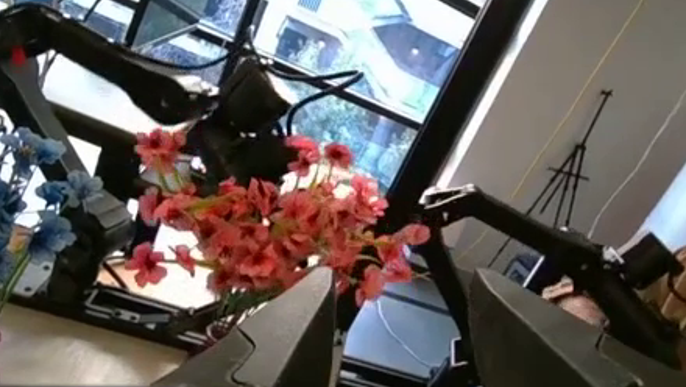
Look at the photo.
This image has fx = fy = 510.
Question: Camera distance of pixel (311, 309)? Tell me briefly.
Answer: In this image, the depth of pixel (311, 309) is roughly 0.08 m.

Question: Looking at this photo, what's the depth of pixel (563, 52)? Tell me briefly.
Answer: The camera is separated from pixel (563, 52) by 2.78 m.

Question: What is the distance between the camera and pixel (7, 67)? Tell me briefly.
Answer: From where the picture was taken, pixel (7, 67) is about 0.60 m away.

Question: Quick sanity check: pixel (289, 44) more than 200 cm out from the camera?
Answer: yes

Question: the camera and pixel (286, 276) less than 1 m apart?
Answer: yes

